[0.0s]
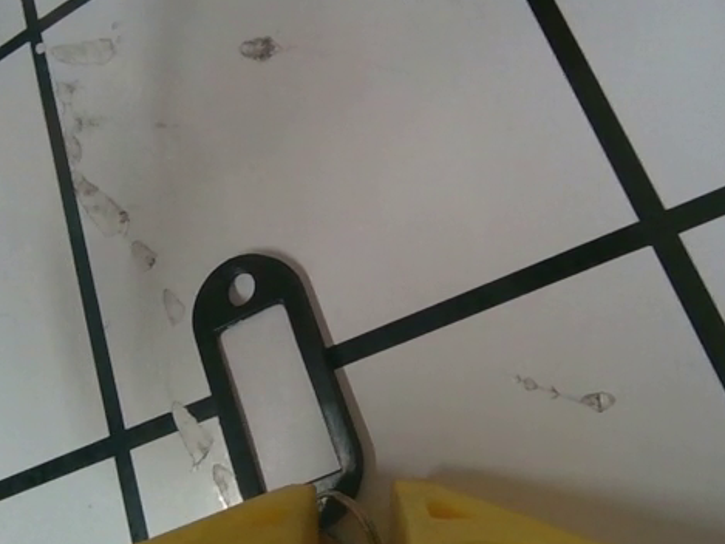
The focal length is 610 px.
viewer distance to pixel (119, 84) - 0.13 m
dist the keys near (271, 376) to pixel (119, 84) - 0.07 m
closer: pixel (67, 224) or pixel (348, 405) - pixel (348, 405)
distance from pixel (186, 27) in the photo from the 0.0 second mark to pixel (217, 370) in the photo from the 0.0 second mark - 0.07 m
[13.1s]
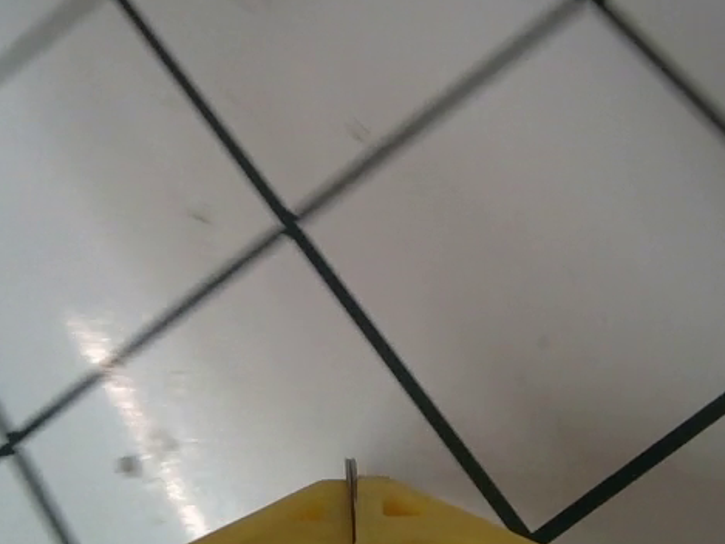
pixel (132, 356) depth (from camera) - 0.17 m
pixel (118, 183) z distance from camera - 0.17 m
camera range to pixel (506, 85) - 0.16 m
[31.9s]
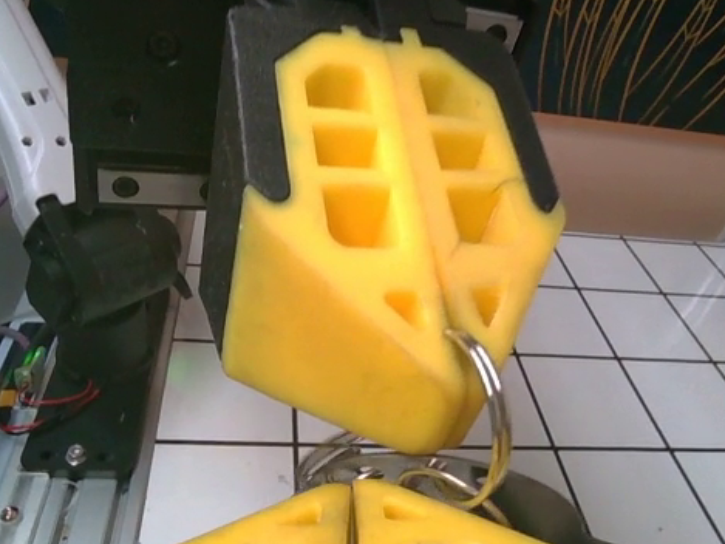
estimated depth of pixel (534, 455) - 0.46 m
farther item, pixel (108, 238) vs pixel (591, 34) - pixel (591, 34)
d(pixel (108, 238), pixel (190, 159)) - 0.25 m
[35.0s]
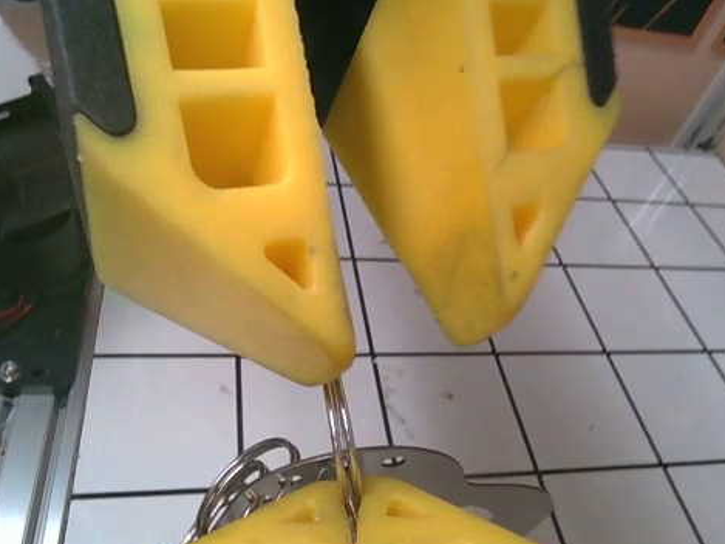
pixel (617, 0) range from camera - 0.70 m
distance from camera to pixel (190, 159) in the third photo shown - 0.14 m
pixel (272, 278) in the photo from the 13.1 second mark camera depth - 0.16 m
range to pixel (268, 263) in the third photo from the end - 0.16 m
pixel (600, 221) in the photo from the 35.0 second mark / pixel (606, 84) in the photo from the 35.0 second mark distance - 0.58 m
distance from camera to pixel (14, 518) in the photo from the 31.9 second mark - 0.35 m
